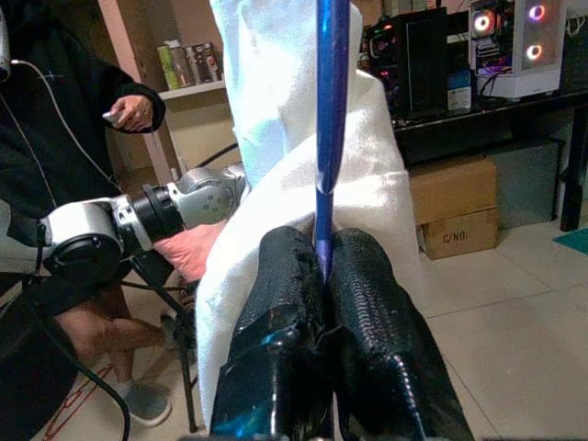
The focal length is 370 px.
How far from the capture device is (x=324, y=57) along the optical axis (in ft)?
0.225

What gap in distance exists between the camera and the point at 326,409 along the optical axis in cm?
6.3

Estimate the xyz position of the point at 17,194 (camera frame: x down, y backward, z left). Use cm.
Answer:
(-5.6, -86.8, 65.0)

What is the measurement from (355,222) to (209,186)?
1.051ft

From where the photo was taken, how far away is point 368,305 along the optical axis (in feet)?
0.205

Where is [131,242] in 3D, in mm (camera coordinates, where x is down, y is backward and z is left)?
(27, -403, 177)

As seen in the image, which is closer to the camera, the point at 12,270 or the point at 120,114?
the point at 12,270

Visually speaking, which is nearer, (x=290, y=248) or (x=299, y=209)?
(x=290, y=248)

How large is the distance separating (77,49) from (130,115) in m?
0.248

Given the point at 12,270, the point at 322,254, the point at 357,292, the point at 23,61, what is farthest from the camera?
the point at 23,61

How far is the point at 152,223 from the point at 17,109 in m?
0.730

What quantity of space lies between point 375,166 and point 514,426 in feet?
3.614

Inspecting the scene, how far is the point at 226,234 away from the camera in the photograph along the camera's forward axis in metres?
0.118

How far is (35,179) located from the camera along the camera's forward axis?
2.891 ft

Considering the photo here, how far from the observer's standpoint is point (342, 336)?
61mm

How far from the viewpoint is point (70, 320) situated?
1007 millimetres

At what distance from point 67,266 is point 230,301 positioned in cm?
32.1

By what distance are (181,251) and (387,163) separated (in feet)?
2.934

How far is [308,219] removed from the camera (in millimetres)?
106

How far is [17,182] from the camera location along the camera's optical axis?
0.865 metres

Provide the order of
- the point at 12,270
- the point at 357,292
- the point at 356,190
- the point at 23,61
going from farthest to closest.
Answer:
the point at 23,61 > the point at 12,270 > the point at 356,190 > the point at 357,292

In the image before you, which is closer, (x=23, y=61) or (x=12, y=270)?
(x=12, y=270)

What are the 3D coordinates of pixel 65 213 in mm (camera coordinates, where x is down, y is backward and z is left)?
(-4, -369, 229)
